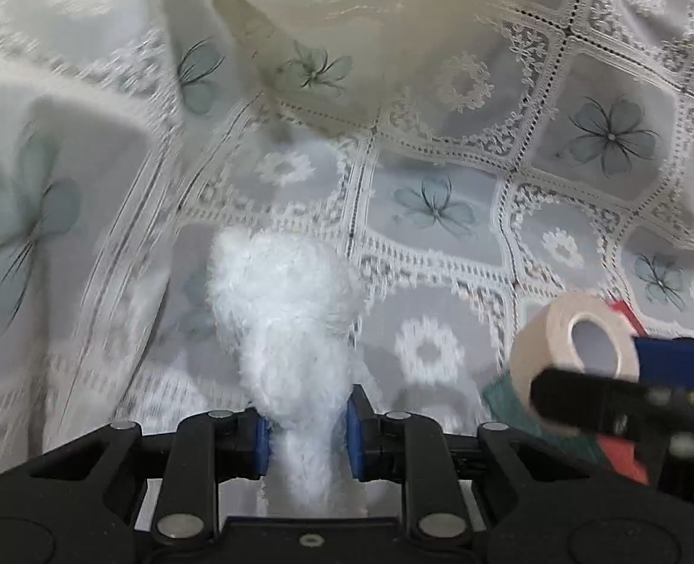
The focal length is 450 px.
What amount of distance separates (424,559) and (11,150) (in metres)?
0.177

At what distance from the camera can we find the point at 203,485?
6.7 cm

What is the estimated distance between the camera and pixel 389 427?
9.9 cm

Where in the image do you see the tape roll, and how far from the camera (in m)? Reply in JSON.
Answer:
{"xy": [575, 347], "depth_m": 0.208}

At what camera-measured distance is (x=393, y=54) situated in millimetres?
292

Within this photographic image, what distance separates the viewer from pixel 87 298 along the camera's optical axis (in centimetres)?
18.6

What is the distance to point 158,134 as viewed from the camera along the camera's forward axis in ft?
0.615

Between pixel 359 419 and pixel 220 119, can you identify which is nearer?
pixel 359 419

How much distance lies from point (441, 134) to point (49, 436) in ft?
1.110

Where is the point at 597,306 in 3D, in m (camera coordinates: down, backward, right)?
(0.014, -0.235, 0.150)

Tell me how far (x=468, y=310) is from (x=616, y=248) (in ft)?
0.662

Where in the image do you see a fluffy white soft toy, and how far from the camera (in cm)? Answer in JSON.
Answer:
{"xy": [288, 313], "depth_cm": 12.2}

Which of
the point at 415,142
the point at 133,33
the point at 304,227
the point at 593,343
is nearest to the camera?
the point at 133,33

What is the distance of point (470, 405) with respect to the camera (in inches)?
9.71

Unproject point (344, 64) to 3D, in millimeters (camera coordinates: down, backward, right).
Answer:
(-161, -302, 0)

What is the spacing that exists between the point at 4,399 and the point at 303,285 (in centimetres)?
13.0

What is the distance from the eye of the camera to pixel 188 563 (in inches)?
1.91

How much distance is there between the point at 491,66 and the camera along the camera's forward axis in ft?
0.938
